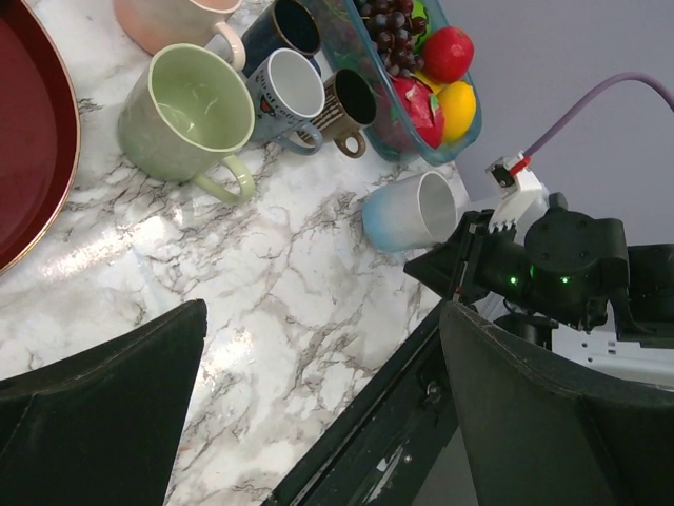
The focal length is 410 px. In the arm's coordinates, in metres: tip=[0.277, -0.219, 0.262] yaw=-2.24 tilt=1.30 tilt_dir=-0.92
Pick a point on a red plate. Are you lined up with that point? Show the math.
Red plate: pixel (38, 104)
Spot straight below the gripper: (121, 356)
Offset right in the image ≈ -0.092 m
Offset up in the image ≈ 0.181 m
Image right, in the arm's axes = (cos(yaw), sin(yaw)) = (cos(-2.24), sin(-2.24)) = (-0.620, -0.784)
Image up, in the arm's axes = (-sin(yaw), cos(yaw)) = (0.784, -0.620)
Move = offset right × image right + offset up × image up = -0.092 × (-0.620, -0.784) + 0.181 × (0.784, -0.620) = (0.199, -0.040) m
Goal = tip + move = (0.277, -0.219) + (0.199, -0.040) = (0.476, -0.259) m
Distance to move = √(0.199² + (-0.040)²) = 0.203 m
Lined up (within 0.02 m)? 0.203 ≥ 0.02, so no
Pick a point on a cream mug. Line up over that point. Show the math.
Cream mug: pixel (155, 23)
Spot straight below the gripper: (121, 356)
Offset right in the image ≈ -0.032 m, after correcting for the viewing angle (in raw pixels, the point is right of the landing spot)
Offset up in the image ≈ 0.277 m
Image right, in the arm's axes = (cos(yaw), sin(yaw)) = (cos(-2.24), sin(-2.24)) = (-0.620, -0.784)
Image up, in the arm's axes = (-sin(yaw), cos(yaw)) = (0.784, -0.620)
Move = offset right × image right + offset up × image up = -0.032 × (-0.620, -0.784) + 0.277 × (0.784, -0.620) = (0.237, -0.147) m
Goal = tip + move = (0.277, -0.219) + (0.237, -0.147) = (0.514, -0.366) m
Distance to move = √(0.237² + (-0.147)²) = 0.279 m
Lined up to begin with (within 0.02 m)? 0.279 ≥ 0.02, so no
